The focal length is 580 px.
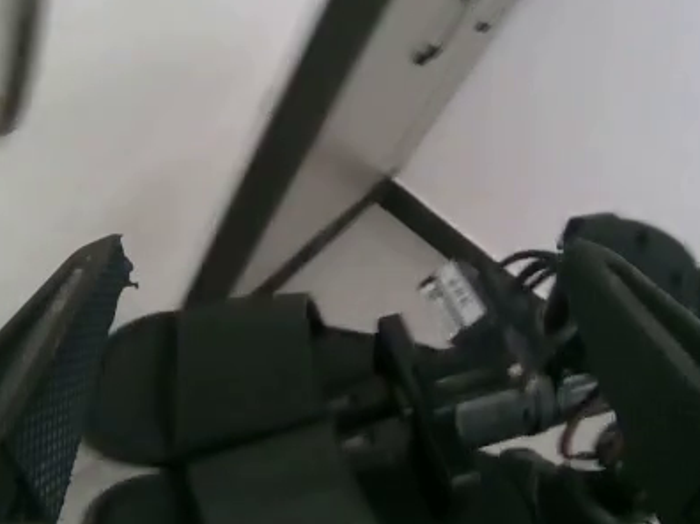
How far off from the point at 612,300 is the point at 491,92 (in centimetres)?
121.4

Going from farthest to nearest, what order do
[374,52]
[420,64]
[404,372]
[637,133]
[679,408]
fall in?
[637,133], [420,64], [374,52], [404,372], [679,408]

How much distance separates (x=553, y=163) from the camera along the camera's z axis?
1277 millimetres

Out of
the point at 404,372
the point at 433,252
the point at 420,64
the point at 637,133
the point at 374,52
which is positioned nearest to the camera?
the point at 404,372

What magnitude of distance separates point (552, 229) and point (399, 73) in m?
0.72

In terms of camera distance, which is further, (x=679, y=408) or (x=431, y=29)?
(x=431, y=29)

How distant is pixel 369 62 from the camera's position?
2.085 feet

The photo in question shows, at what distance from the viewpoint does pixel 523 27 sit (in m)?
1.16

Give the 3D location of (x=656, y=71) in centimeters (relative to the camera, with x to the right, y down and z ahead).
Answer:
(56.8, -35.5, 112.8)

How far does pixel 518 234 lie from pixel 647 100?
38.0 centimetres

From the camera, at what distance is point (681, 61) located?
1.11m

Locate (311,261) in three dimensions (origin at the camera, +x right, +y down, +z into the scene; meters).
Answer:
(-0.086, -0.002, 1.228)

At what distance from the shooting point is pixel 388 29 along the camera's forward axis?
0.61m

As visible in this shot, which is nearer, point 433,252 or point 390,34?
point 390,34

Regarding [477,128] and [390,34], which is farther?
[477,128]

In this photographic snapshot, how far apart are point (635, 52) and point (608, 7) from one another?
0.10 meters

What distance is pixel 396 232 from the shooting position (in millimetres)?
1450

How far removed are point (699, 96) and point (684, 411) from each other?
4.063 feet

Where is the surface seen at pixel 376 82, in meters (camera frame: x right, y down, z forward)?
(0.030, -0.219, 0.712)

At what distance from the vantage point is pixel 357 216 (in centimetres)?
137.3

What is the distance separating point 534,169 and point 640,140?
0.675ft

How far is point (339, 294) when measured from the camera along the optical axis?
3.971 feet

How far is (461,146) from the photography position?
52.13 inches
